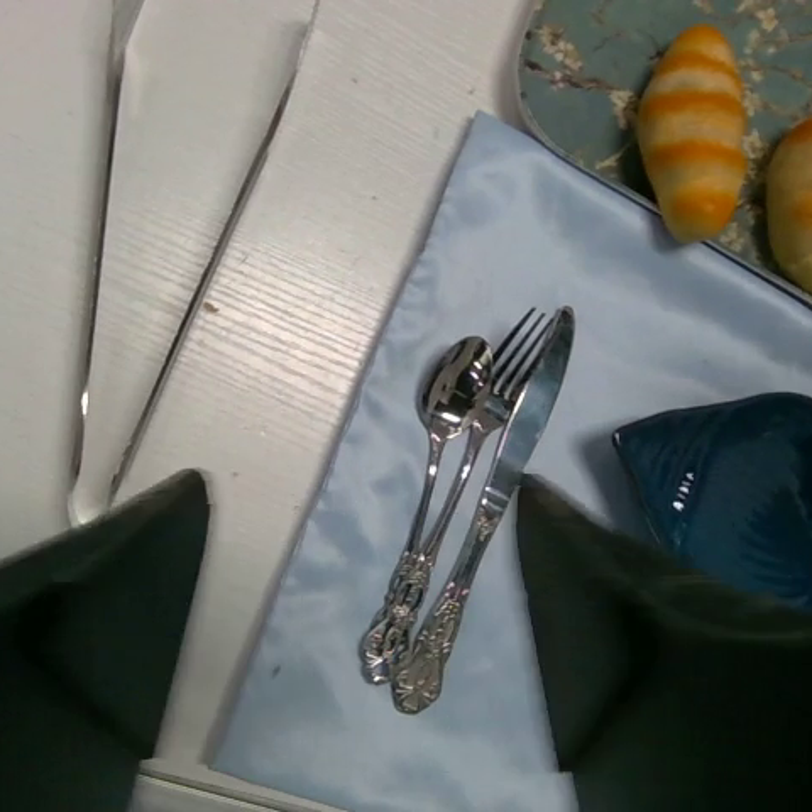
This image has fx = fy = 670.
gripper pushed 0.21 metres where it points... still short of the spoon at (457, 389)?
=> Nope
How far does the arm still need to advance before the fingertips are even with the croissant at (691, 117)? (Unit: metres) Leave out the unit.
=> 0.259
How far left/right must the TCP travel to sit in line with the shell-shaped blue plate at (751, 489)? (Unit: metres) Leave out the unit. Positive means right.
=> 0.214
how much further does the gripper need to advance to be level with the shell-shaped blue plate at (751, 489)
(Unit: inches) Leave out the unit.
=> 4.8
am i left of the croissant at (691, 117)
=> Yep
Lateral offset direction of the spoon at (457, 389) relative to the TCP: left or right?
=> right
